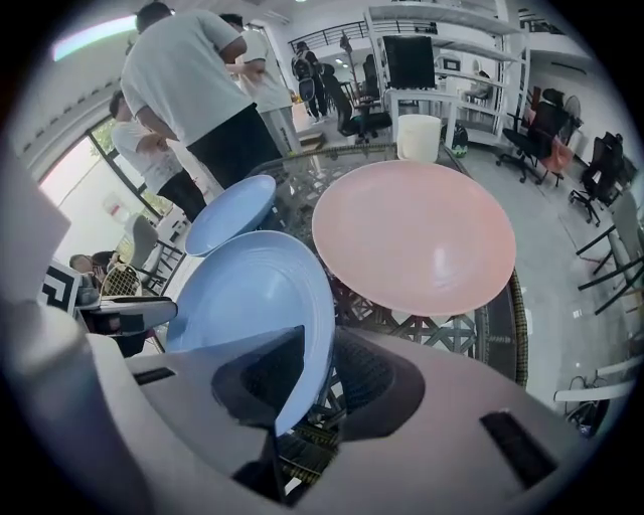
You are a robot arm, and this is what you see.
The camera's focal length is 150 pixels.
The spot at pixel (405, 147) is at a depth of 24.3cm.
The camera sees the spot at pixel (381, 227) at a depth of 19.7cm.
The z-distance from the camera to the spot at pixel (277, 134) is 94.2cm.
